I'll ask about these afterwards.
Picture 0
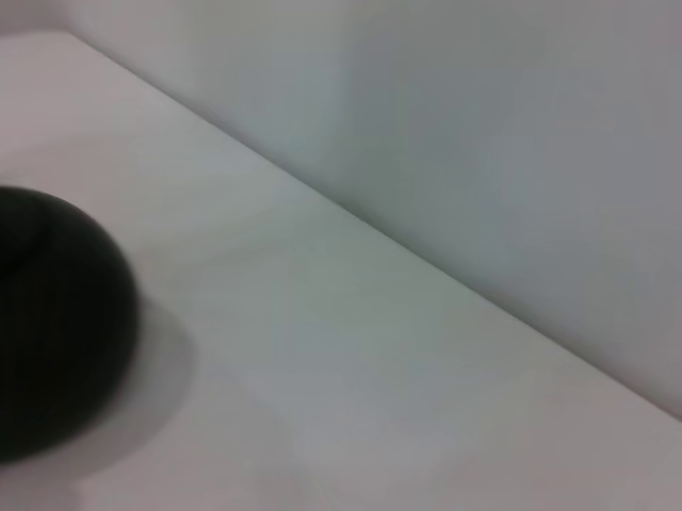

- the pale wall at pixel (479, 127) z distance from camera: 33.6cm
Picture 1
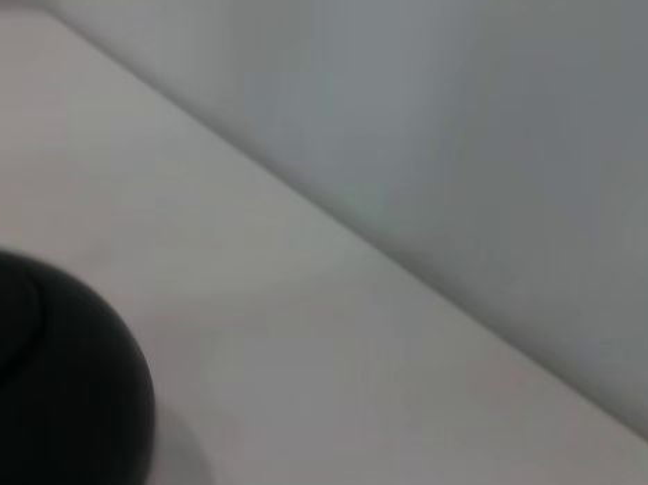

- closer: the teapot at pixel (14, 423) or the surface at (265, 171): the teapot at pixel (14, 423)
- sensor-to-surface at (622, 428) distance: 34.4cm
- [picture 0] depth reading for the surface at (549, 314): 35.8cm
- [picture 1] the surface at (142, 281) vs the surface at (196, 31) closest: the surface at (142, 281)
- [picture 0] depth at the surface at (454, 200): 37.3cm
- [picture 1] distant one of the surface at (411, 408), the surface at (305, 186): the surface at (305, 186)
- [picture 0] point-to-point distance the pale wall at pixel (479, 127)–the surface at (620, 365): 14.4cm
